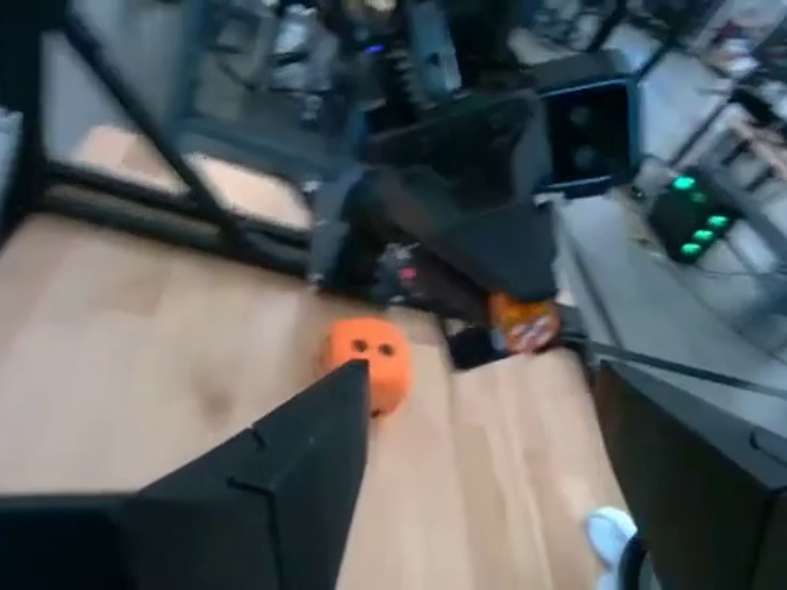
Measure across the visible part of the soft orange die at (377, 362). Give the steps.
Real size ≈ 9.9 cm
Opposite edges: (335, 323), (407, 390)
Apparent size = √((407 - 335)² + (390 - 323)²) = 98 px
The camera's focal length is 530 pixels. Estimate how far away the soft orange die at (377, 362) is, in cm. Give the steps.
Depth = focal length × real size / apparent size = 530 × 9.9 / 98 = 53.5 cm
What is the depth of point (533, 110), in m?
0.178
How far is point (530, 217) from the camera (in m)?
0.178
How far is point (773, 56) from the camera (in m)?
3.762
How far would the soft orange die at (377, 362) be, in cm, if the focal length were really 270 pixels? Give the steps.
Depth = focal length × real size / apparent size = 270 × 9.9 / 98 = 27.3 cm
